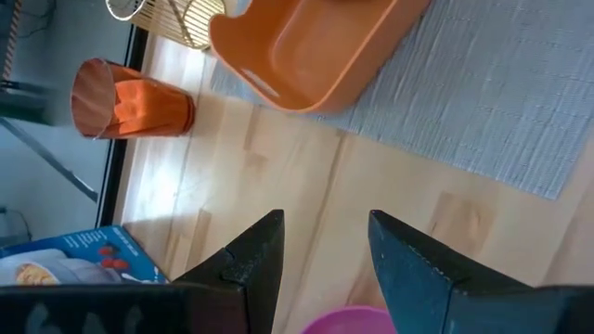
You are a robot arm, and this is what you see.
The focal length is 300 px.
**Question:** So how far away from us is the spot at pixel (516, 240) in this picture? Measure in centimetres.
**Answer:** 23.0

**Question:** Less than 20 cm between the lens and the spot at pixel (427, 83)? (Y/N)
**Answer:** N

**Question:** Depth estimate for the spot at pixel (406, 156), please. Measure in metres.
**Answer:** 0.269

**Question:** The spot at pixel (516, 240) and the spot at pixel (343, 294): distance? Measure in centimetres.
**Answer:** 15.9

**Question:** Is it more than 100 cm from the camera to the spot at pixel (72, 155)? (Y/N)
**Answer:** Y

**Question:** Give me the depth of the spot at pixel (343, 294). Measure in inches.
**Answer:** 11.9

